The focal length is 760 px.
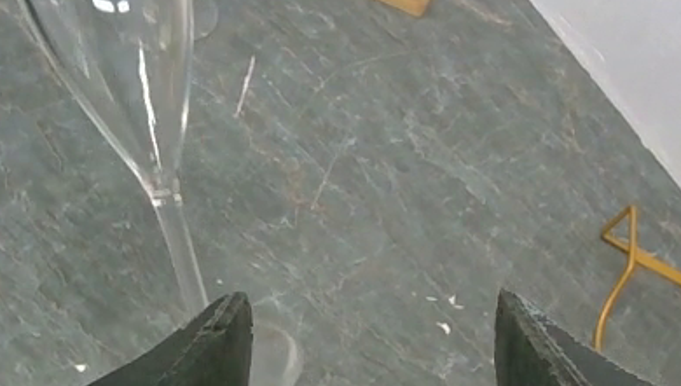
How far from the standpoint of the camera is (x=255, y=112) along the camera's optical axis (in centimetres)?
55.8

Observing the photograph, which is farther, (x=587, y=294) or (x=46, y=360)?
(x=587, y=294)

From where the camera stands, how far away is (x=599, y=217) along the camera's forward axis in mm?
643

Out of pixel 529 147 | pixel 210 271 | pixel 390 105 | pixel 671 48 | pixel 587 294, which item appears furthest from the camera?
pixel 671 48

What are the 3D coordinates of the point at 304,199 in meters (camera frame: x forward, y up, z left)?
(0.525, -0.005, 0.024)

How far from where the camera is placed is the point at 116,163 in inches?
19.04

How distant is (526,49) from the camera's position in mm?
759

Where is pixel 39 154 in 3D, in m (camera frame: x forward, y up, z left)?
(0.466, 0.023, 0.181)

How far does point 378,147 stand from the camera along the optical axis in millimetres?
586

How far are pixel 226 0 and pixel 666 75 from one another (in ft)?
1.40

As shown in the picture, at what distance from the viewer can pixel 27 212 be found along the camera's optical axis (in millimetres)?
440

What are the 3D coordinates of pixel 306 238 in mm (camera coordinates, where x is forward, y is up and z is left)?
(505, -31, 22)

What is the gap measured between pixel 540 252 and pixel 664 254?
14.1 centimetres

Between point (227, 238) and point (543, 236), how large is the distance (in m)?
0.26

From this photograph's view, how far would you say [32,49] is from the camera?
0.51 meters

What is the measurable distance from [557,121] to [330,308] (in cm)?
33.8

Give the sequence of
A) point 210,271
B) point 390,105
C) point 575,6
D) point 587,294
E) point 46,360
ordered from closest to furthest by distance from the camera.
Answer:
point 46,360 < point 210,271 < point 587,294 < point 390,105 < point 575,6

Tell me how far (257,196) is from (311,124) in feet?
0.29

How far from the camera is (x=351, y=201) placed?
1.777 ft

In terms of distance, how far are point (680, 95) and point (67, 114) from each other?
0.56 m

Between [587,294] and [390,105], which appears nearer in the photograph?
[587,294]

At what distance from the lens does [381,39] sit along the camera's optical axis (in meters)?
0.67

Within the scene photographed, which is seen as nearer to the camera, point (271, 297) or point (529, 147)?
point (271, 297)
